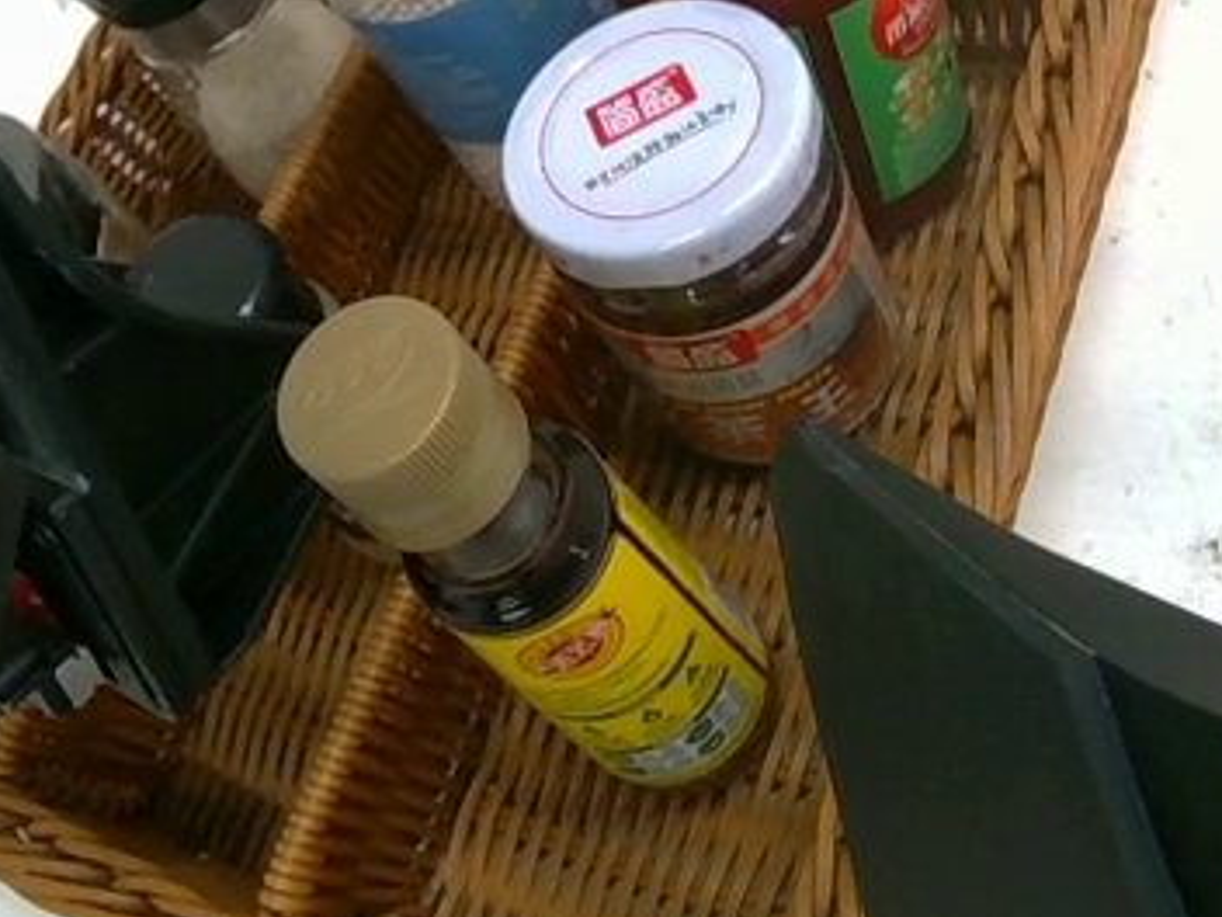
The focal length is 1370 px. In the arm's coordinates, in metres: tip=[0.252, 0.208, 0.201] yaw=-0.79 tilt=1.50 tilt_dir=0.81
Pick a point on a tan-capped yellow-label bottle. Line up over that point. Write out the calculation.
Tan-capped yellow-label bottle: at (519, 536)
Where the gripper would land: (800, 825)
Gap right in the image ≈ -0.009 m
Gap up in the image ≈ 0.016 m
Image right, in the arm's axes = (cos(yaw), sin(yaw)) = (cos(-0.79), sin(-0.79)) = (0.704, -0.710)
Image up, in the arm's axes = (-sin(yaw), cos(yaw)) = (0.710, 0.704)
Move = gap right * image right + gap up * image up = -0.009 * (0.704, -0.710) + 0.016 * (0.710, 0.704) = (0.005, 0.018) m
Target = tip + move = (0.252, 0.208) + (0.005, 0.018) = (0.257, 0.226) m
Distance to move = sqrt(0.005^2 + 0.018^2) = 0.019 m
Lined up to begin with (within 0.02 m)? 0.019 < 0.02, so yes
